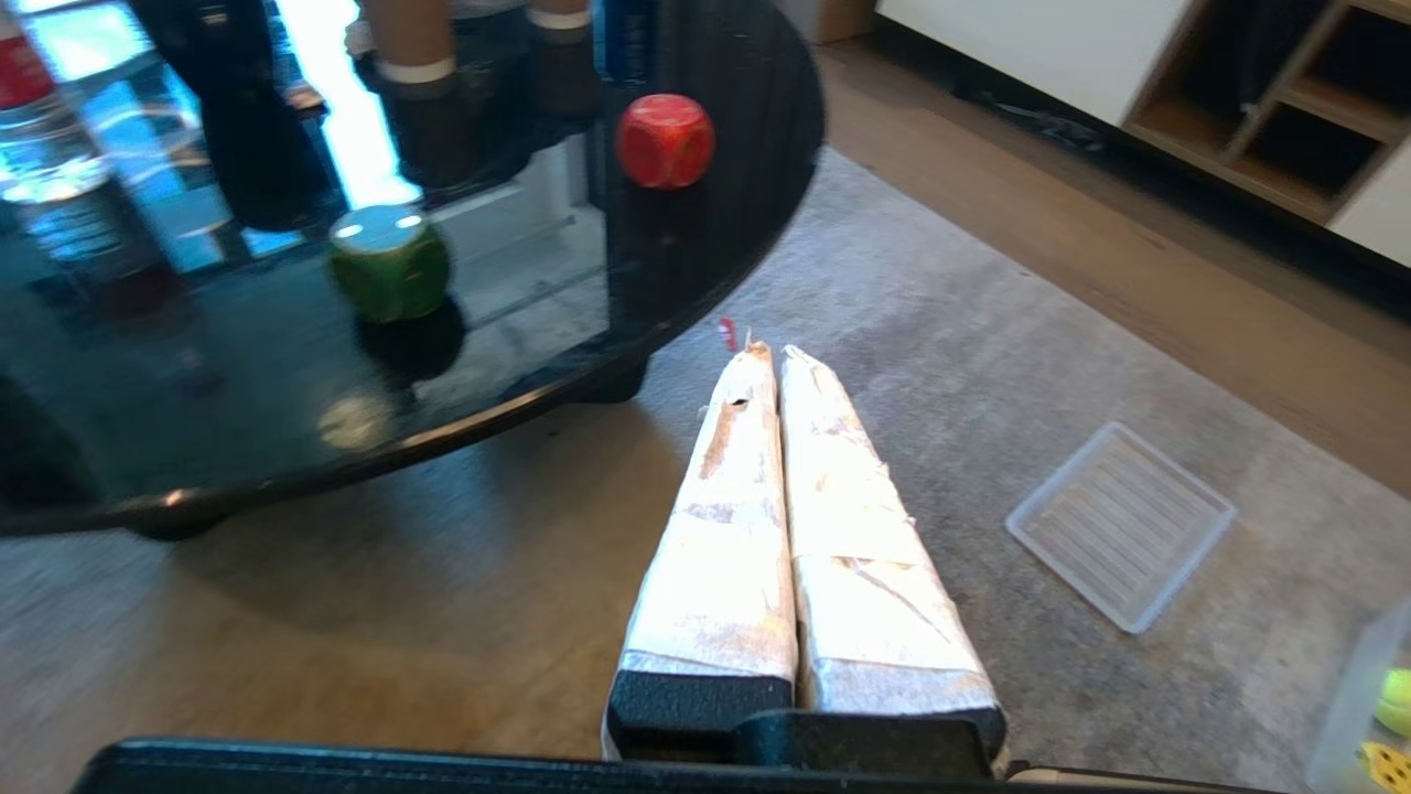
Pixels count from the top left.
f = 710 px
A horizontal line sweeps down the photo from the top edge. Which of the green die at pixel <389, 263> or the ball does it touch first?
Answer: the ball
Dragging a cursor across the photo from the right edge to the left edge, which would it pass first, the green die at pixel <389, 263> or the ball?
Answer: the ball
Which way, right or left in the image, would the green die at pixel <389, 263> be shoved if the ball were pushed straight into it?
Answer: left
